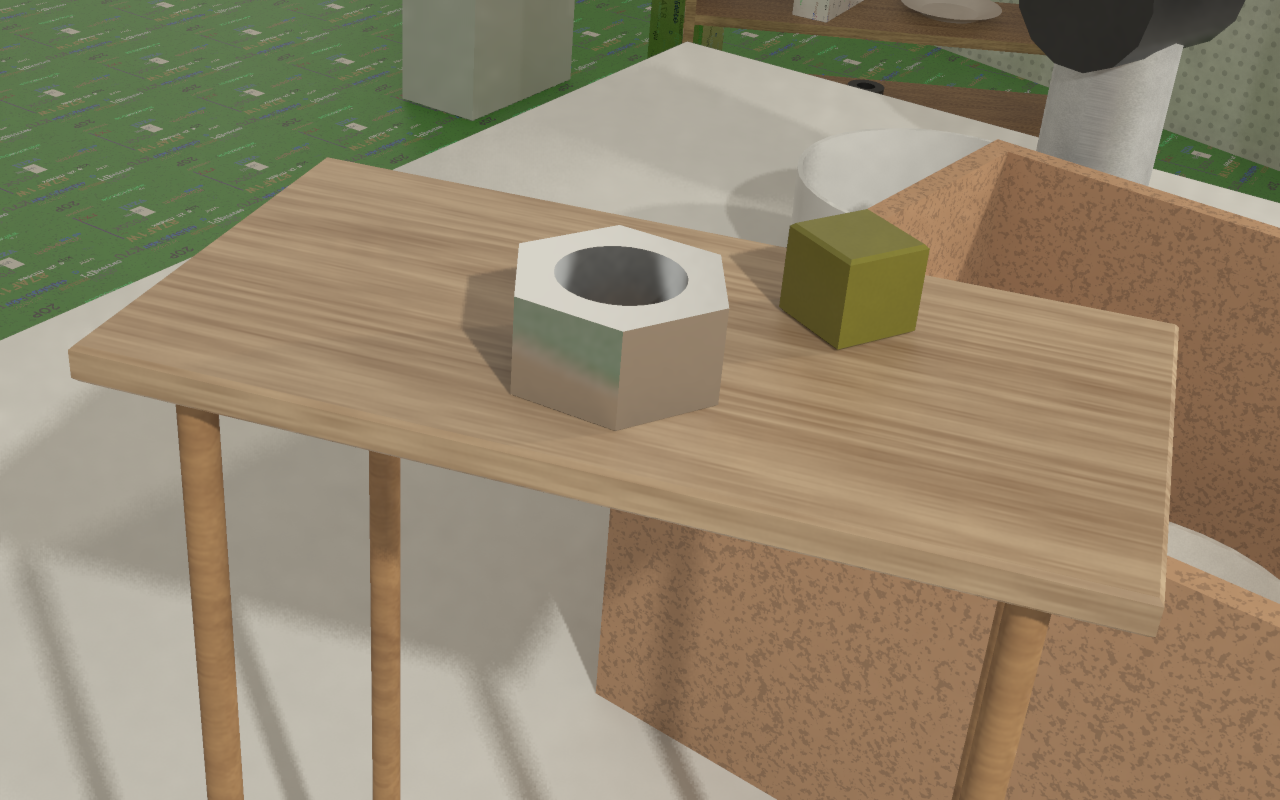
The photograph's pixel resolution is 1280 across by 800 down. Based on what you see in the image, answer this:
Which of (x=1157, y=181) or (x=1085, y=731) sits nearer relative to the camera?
(x=1085, y=731)

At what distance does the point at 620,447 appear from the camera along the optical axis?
0.287 meters

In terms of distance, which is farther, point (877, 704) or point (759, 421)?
point (877, 704)

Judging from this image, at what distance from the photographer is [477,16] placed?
3340 millimetres

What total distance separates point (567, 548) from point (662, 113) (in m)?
0.598

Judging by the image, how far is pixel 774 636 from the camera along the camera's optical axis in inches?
24.00

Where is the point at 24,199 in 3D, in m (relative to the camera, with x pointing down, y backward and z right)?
(-0.363, -2.954, -1.115)

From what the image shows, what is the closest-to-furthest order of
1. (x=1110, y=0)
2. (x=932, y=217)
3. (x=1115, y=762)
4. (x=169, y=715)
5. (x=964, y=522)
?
(x=964, y=522) < (x=1115, y=762) < (x=169, y=715) < (x=932, y=217) < (x=1110, y=0)

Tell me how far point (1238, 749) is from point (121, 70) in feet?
11.249

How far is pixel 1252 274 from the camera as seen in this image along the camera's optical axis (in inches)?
29.33

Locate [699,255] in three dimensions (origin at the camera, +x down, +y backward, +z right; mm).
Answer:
(-27, -310, 11)

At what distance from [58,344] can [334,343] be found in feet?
2.138

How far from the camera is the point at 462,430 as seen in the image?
0.288 meters

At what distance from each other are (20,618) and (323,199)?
0.410 meters

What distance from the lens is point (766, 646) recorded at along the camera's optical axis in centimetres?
61.4

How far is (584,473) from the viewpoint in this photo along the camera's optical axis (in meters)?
0.282

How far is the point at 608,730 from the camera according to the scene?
2.194 ft
